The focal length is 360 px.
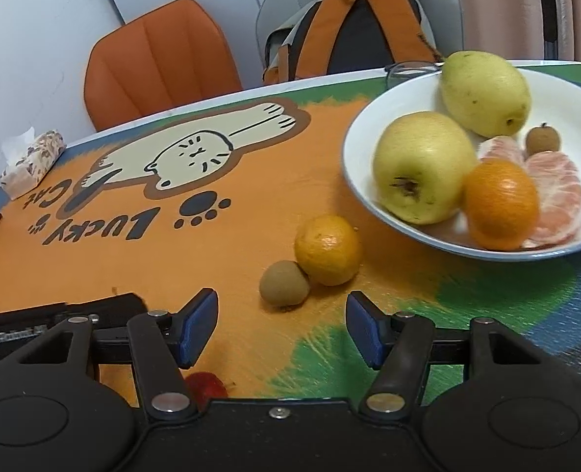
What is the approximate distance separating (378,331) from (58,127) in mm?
1077

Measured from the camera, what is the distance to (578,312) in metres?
0.141

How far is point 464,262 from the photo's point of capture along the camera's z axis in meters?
0.189

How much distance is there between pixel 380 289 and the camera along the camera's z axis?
0.650 feet

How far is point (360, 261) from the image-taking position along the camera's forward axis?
0.196 m

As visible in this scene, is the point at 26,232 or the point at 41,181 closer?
the point at 26,232

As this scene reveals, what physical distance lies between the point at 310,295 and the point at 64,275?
0.251 m

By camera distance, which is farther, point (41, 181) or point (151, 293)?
point (41, 181)

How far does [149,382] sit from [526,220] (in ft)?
0.499

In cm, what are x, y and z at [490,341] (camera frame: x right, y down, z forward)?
(5.2, 2.8, 8.2)

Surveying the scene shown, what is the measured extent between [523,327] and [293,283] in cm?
12.4

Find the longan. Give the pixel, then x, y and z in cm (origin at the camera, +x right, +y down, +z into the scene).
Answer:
(284, 284), at (-0.3, 2.6, 19.7)

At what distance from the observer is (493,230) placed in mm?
141

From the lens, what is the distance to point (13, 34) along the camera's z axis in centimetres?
67.1

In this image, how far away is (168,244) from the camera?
11.33 inches

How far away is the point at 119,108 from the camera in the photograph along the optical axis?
38.32 inches

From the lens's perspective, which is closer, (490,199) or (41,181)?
(490,199)

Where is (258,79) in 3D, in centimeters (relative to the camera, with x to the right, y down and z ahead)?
(-9.9, -48.2, 105.6)

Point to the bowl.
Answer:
(372, 185)
